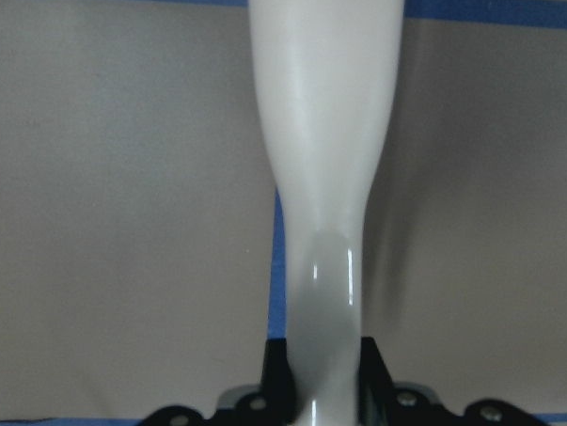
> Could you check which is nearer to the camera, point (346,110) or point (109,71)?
point (346,110)
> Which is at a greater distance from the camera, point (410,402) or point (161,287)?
point (161,287)
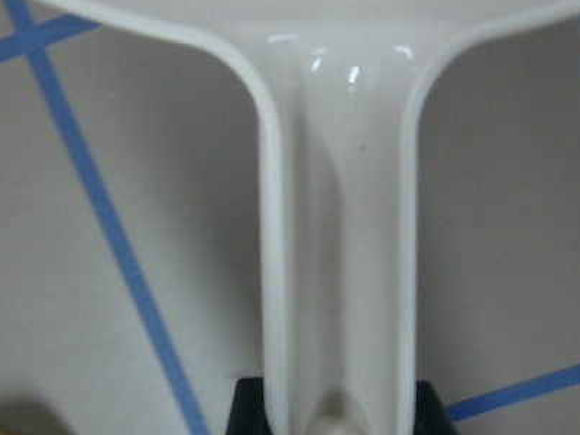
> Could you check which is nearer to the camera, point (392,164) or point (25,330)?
point (392,164)
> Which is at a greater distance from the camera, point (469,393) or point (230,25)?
point (469,393)
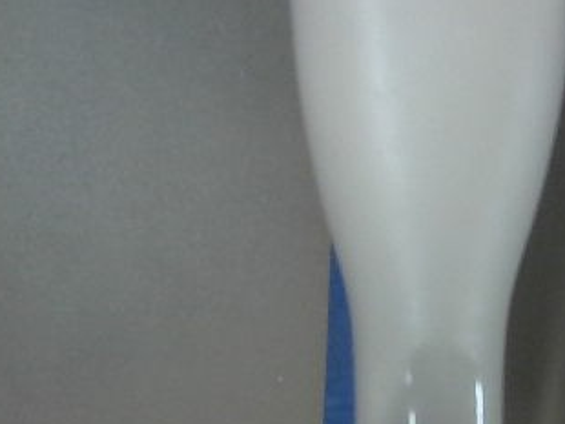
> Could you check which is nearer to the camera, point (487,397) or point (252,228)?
point (487,397)
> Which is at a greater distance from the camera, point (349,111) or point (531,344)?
point (531,344)
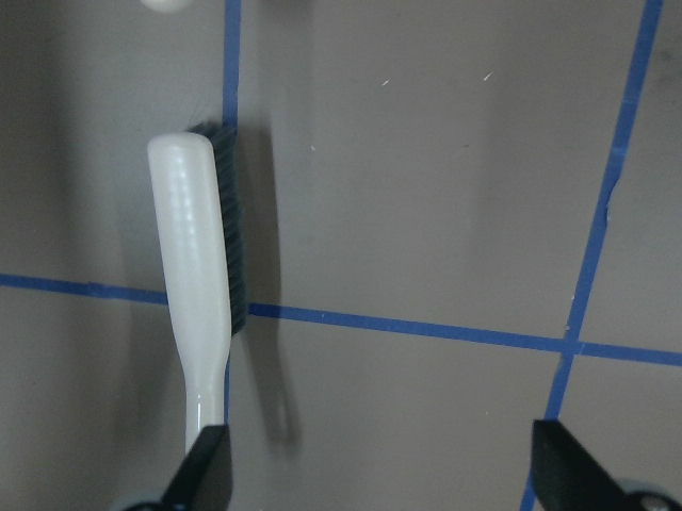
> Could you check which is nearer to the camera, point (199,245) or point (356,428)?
point (199,245)
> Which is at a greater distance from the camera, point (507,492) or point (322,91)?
point (507,492)
